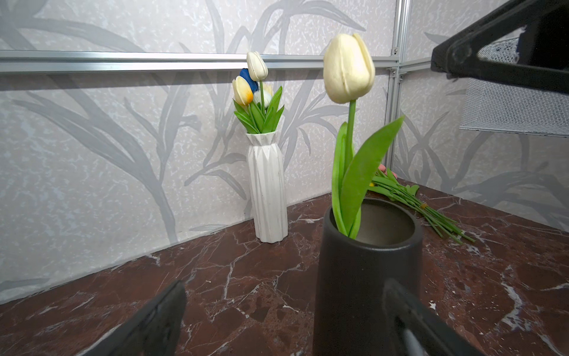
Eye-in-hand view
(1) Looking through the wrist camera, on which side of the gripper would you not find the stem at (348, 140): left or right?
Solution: left
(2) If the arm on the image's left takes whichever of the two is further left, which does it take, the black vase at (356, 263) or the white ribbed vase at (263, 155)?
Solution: the white ribbed vase
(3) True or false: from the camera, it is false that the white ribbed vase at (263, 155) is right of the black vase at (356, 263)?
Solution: true
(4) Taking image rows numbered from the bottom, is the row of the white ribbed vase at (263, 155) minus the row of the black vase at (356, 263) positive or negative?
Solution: positive
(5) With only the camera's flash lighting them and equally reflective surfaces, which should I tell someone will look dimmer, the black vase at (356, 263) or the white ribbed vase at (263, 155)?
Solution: the white ribbed vase
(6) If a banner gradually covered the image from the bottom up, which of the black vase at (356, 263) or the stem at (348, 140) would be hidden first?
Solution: the black vase
